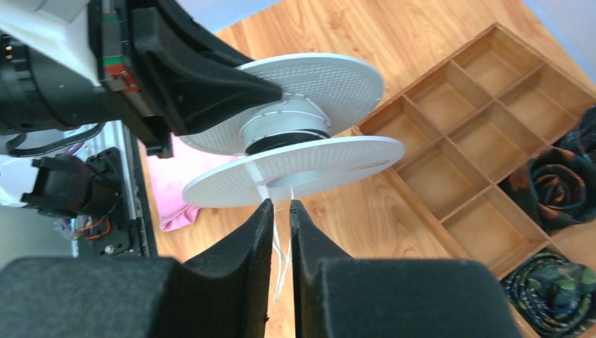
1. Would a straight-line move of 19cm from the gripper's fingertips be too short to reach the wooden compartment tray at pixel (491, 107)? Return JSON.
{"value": true}
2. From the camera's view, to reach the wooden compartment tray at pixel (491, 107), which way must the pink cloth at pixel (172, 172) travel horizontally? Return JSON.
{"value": "right"}
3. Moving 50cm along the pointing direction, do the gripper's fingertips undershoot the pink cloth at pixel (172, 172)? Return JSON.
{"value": false}
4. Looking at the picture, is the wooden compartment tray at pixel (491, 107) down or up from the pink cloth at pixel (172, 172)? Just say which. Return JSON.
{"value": "up"}
